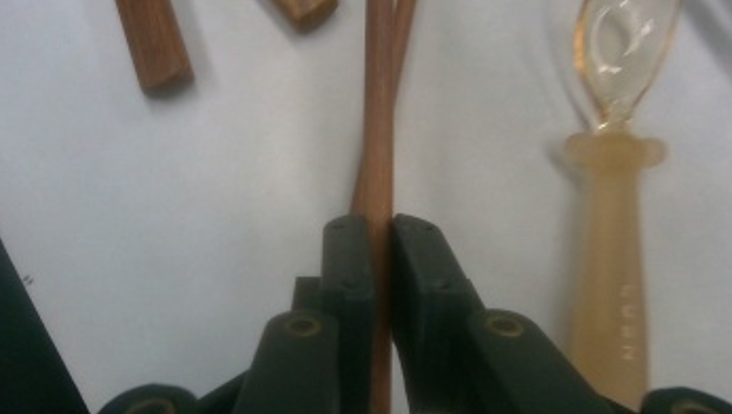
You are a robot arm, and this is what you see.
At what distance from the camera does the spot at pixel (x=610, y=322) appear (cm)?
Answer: 12.5
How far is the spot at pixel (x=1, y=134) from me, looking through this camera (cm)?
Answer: 13.5
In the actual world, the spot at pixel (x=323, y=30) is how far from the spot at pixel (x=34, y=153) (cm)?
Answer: 9.7
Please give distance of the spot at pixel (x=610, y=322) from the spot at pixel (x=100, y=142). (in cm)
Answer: 15.5
